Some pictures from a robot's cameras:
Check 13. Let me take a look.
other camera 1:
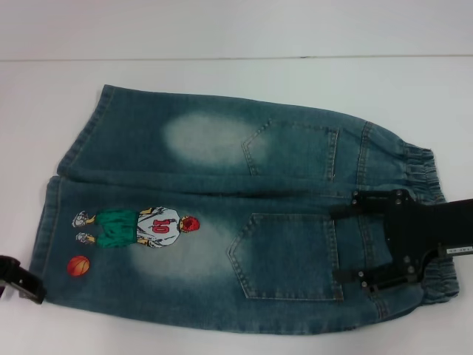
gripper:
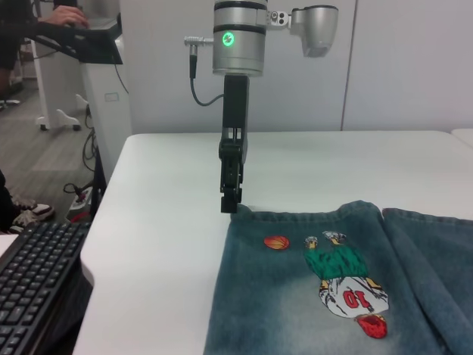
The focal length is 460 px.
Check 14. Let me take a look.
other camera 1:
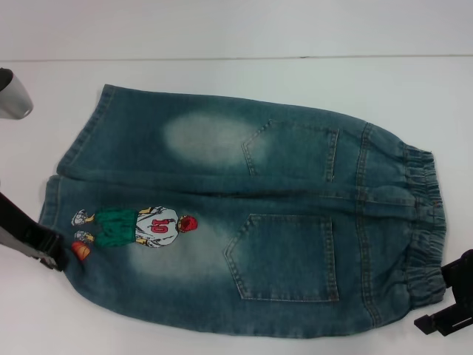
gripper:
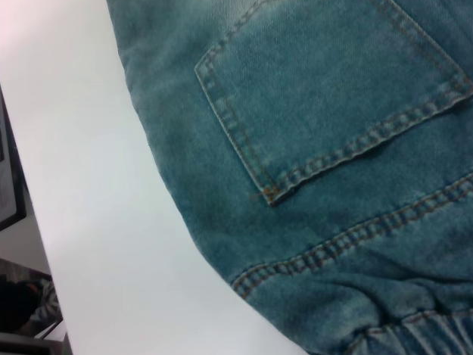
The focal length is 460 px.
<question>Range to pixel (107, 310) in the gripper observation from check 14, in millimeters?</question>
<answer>256 millimeters</answer>
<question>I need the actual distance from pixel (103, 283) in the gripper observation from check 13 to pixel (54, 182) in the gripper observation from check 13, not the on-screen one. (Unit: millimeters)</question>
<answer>2198 millimeters</answer>
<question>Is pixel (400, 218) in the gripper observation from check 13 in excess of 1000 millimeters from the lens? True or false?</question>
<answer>false</answer>
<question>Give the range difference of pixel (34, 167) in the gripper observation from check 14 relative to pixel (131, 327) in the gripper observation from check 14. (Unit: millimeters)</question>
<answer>74 millimeters</answer>
